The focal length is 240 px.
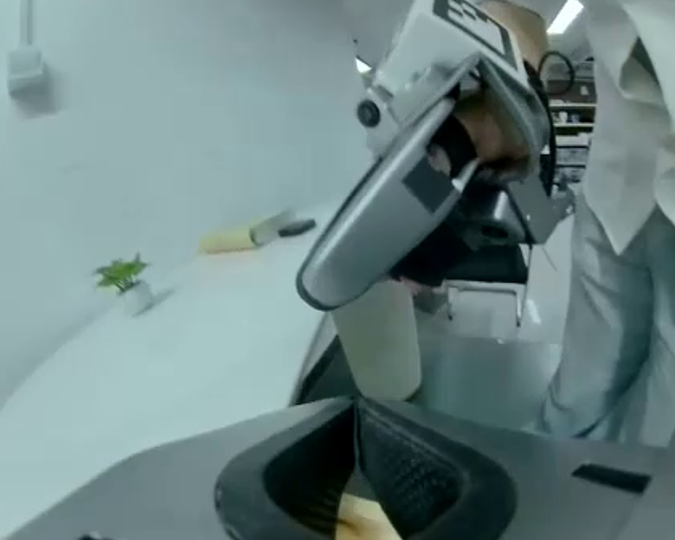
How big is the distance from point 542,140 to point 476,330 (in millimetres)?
1452

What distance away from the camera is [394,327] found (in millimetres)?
712

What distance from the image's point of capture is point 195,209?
657 mm

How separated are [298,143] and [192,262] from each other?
2.466 ft

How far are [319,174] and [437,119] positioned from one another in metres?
1.17

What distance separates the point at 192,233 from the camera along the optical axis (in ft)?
2.13

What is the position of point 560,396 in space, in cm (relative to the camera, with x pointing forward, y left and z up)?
(28.9, -37.8, -21.6)

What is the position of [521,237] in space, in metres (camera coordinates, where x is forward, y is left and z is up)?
(0.126, -0.113, 0.021)

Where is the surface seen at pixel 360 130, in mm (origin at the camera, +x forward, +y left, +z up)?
(1607, -158, 1006)

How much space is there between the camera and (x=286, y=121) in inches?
38.47

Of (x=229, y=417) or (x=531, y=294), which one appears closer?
(x=229, y=417)

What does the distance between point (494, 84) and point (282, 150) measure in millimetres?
1018

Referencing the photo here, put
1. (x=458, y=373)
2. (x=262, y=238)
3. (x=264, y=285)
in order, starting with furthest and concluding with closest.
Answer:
(x=458, y=373)
(x=262, y=238)
(x=264, y=285)

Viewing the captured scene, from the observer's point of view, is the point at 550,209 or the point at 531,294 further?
the point at 531,294

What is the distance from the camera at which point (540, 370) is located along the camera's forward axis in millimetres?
714

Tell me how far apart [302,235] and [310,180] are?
0.72 metres

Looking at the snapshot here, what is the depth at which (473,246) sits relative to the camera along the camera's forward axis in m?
0.14

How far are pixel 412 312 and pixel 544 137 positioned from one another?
0.72m

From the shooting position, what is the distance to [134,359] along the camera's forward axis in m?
0.23

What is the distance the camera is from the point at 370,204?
0.309ft

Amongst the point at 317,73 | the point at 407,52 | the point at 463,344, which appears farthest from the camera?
the point at 317,73

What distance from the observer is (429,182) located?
0.307 feet

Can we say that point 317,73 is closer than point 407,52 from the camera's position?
No
